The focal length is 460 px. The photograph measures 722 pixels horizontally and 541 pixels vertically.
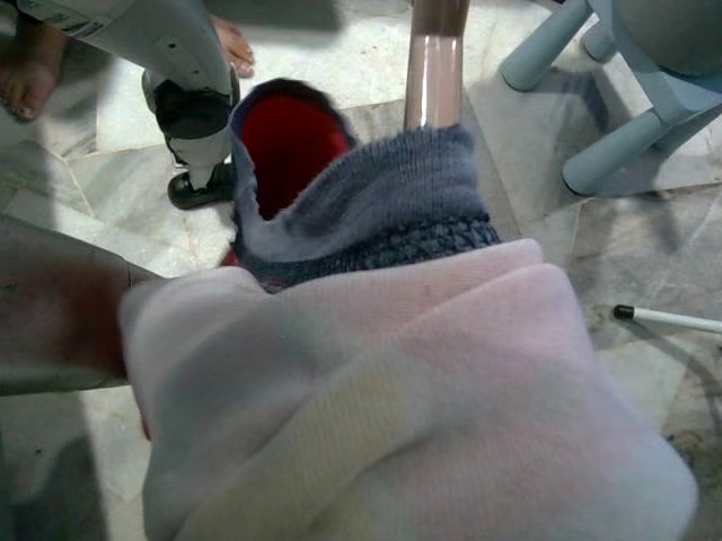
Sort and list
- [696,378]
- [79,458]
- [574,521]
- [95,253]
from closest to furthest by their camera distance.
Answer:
1. [574,521]
2. [95,253]
3. [79,458]
4. [696,378]

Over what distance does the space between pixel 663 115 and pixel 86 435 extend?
40.19 inches

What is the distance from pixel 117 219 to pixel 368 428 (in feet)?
2.720

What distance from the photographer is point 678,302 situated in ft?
3.037

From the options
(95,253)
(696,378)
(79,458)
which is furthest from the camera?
(696,378)

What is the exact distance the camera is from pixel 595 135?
969 mm

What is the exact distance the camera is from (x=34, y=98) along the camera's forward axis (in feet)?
2.641

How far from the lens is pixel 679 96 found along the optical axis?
685 mm

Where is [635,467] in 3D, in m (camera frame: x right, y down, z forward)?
(0.052, 0.038, 0.086)

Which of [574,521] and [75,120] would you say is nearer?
[574,521]

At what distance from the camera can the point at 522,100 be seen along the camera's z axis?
958mm

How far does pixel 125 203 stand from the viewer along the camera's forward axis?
800 mm

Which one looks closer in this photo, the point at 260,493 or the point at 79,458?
the point at 260,493

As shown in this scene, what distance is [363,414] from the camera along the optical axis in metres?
0.089

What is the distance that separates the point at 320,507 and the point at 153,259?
0.781 m

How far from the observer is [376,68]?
0.920 m

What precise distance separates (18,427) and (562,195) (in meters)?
1.027

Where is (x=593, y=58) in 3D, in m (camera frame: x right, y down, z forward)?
(0.512, -0.456, 1.005)

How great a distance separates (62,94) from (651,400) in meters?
1.238

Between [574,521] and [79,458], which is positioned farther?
[79,458]

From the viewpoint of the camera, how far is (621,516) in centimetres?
8.3

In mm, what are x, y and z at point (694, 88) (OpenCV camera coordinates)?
(499, -265, 686)

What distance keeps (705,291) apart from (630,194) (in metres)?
0.250
